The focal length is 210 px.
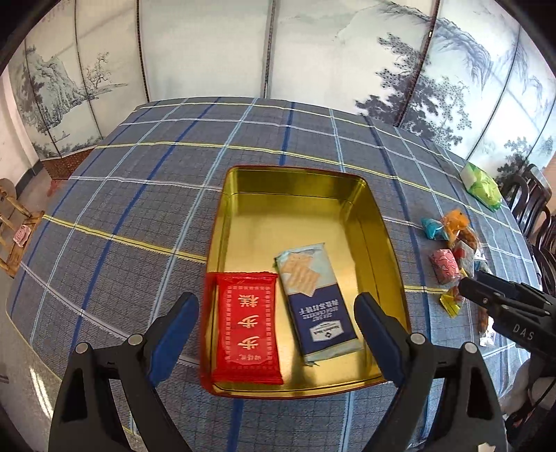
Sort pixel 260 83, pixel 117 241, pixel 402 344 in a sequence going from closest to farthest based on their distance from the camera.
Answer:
pixel 402 344 → pixel 117 241 → pixel 260 83

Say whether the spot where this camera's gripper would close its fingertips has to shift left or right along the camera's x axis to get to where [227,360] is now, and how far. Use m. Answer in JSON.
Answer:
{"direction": "left", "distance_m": 0.042}

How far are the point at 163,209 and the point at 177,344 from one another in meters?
0.225

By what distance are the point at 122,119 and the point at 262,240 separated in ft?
3.439

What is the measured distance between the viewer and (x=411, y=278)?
0.234 metres

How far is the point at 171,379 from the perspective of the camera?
0.487 feet

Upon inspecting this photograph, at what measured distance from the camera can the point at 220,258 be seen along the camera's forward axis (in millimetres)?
223

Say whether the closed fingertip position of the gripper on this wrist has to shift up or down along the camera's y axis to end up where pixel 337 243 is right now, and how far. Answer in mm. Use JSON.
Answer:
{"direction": "up", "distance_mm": 26}

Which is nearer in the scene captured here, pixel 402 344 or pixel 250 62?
pixel 402 344

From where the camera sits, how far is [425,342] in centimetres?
6.3

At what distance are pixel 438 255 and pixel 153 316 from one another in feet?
1.193

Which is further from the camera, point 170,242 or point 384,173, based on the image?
point 384,173

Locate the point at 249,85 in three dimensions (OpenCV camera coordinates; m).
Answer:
(-0.094, -0.527, 0.607)

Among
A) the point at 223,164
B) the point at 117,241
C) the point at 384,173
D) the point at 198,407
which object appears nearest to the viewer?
the point at 198,407

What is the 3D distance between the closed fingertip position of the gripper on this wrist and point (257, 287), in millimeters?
71

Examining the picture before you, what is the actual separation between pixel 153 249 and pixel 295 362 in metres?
0.200

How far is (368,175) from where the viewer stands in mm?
344

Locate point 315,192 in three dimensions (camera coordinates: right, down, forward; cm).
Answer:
(5.3, -6.0, 28.4)

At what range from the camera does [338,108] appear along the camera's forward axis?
0.637 metres

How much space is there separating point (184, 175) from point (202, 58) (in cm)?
57.5

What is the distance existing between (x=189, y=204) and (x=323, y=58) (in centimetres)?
62.9

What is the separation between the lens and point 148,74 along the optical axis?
540 millimetres

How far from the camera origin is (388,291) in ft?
0.640

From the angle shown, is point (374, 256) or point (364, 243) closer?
point (374, 256)

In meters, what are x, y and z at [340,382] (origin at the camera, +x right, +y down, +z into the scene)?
(0.061, 0.140, 0.163)

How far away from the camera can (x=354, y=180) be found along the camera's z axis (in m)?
0.258

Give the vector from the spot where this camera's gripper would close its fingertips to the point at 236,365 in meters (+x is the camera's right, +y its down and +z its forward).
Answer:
(-0.034, 0.074, 0.024)
